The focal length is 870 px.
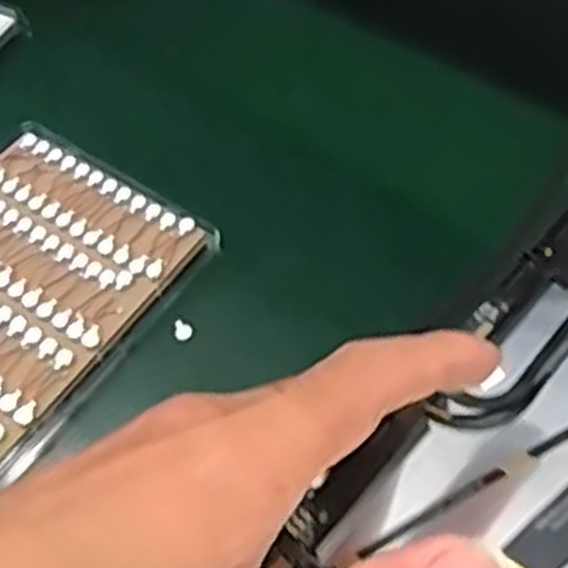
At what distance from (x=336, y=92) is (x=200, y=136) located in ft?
0.339

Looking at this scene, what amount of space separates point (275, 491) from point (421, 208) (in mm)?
443

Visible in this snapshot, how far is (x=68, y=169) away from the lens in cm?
54.9

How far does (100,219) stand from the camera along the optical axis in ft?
1.717

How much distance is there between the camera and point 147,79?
62.0 centimetres

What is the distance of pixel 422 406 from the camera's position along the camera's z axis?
0.870 ft

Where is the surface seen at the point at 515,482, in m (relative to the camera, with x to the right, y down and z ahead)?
(0.063, 0.053, 0.247)

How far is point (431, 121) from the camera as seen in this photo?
0.624 metres

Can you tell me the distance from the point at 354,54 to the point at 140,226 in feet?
0.714

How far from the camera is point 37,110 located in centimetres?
60.7

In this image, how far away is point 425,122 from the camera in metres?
0.623

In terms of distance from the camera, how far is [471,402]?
0.266 meters

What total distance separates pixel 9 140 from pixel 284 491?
1.458 ft

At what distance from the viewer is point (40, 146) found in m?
0.561

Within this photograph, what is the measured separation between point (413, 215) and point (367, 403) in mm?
417

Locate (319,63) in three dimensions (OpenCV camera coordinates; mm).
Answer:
(26, -160, 613)

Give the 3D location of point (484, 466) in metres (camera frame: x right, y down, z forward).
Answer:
(0.055, 0.049, 0.252)

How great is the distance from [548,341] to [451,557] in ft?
0.369
